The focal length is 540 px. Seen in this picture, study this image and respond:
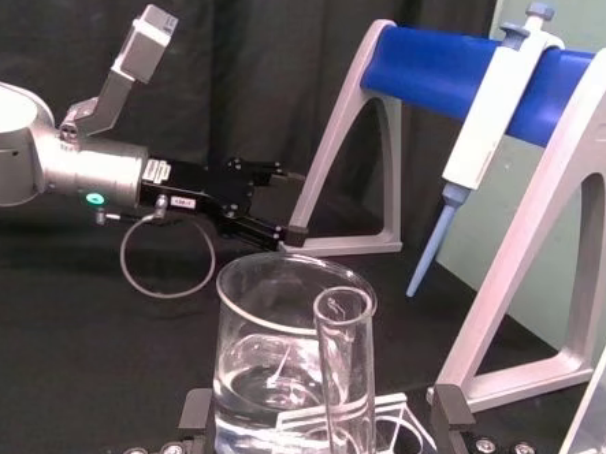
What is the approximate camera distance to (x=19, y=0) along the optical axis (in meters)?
0.742

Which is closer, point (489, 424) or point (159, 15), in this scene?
point (159, 15)

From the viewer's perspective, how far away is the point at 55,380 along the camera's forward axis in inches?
15.17

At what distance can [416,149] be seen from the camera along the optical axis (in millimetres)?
1028

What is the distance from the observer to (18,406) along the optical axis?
35.7 cm

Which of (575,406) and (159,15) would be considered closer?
(159,15)

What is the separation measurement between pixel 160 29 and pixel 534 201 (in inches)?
11.19

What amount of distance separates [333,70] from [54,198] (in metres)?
0.511

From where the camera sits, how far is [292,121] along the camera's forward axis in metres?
0.958

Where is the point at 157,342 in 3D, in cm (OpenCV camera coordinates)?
(-12.1, 9.6, 44.5)

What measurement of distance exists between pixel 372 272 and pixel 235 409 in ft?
1.159

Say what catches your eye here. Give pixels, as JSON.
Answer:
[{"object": "test tube", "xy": [345, 393]}, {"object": "beaker", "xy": [274, 363]}]

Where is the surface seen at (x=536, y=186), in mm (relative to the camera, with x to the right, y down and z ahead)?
(159, -27, 371)

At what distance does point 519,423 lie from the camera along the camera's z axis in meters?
0.421

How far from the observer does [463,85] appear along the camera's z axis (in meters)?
0.458

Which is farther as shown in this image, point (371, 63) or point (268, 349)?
point (371, 63)

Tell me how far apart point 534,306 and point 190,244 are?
62.0cm

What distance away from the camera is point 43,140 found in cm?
43.0
